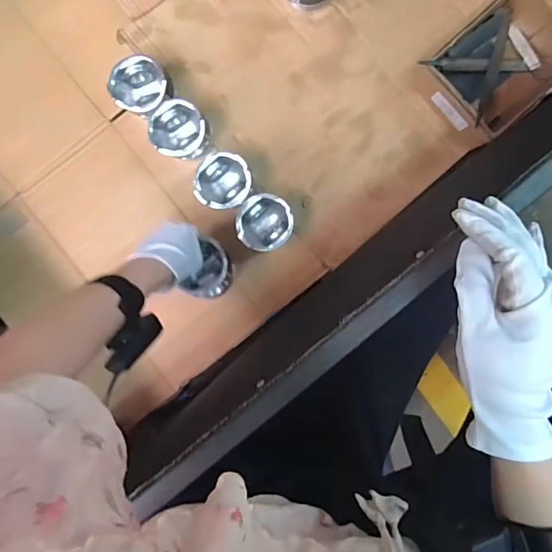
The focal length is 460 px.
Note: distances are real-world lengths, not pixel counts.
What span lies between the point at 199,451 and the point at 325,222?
0.438 metres

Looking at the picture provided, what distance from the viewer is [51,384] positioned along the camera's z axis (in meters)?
0.292

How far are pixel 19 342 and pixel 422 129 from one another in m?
0.623

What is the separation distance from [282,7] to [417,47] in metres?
0.226

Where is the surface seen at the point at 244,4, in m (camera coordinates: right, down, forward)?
(-0.050, -0.439, 0.706)

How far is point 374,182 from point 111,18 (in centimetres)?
49.9

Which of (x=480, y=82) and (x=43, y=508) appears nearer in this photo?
(x=43, y=508)

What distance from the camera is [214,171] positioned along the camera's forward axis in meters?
0.696

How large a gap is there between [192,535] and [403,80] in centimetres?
68.8

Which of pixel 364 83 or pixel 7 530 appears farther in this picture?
pixel 364 83

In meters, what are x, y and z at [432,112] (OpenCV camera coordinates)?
(0.252, -0.264, 0.710)

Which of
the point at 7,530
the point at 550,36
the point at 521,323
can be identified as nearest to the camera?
the point at 7,530

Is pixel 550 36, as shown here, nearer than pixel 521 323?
No

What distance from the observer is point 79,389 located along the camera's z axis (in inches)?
11.83

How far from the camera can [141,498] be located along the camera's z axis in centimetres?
39.4

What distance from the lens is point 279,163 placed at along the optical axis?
2.390 ft

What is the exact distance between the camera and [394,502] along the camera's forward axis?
1.143ft

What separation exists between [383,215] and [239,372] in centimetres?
33.9

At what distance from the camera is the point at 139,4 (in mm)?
703

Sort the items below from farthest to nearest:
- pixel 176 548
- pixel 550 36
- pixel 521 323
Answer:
pixel 550 36 > pixel 521 323 > pixel 176 548

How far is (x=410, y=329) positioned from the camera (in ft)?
1.667

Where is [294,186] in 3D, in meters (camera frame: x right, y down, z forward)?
(0.031, -0.148, 0.732)

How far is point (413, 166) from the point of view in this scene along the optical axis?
2.369 ft
